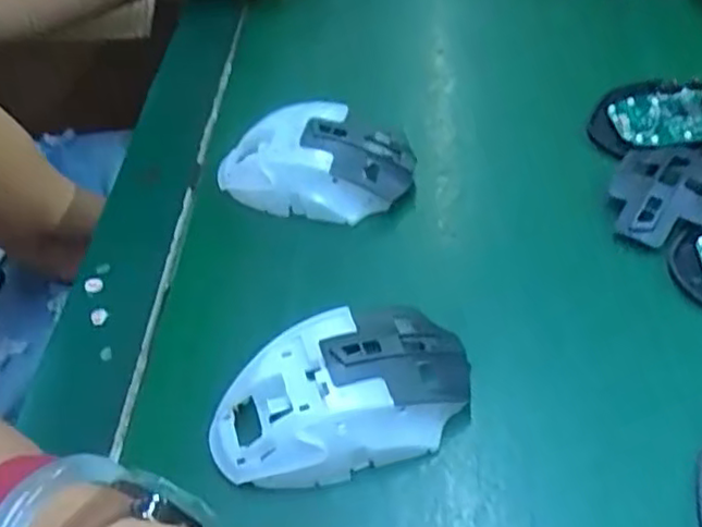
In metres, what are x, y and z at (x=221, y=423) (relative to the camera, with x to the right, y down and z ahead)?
(-0.057, 0.070, 0.322)

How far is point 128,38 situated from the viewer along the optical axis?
0.691m

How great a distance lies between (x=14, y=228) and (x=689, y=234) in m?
0.425

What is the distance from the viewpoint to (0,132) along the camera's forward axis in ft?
1.523

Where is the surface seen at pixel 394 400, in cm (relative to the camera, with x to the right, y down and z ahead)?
(1.8, 5.7, 30.3)

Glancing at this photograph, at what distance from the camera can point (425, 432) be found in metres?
0.309

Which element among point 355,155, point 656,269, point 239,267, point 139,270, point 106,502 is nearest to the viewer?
point 106,502

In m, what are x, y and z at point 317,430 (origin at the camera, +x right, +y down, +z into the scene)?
(-0.014, 0.068, 0.298)

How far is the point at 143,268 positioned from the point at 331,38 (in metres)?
0.287

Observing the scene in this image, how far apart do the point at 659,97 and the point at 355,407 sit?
0.278 metres

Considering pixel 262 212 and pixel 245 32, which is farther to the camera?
pixel 245 32

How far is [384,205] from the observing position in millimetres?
409

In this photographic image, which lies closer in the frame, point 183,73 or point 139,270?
point 139,270

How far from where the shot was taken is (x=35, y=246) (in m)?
0.519

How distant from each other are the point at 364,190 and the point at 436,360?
11.7 cm

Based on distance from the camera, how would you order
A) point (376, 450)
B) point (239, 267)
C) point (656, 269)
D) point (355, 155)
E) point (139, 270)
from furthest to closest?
point (139, 270)
point (239, 267)
point (355, 155)
point (656, 269)
point (376, 450)

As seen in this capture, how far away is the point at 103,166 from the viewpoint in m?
0.744

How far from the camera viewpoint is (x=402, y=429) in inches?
11.97

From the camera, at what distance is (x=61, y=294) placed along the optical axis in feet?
1.928

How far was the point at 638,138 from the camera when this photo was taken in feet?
1.376

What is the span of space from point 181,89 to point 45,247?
11.17 inches

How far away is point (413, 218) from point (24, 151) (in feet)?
0.865
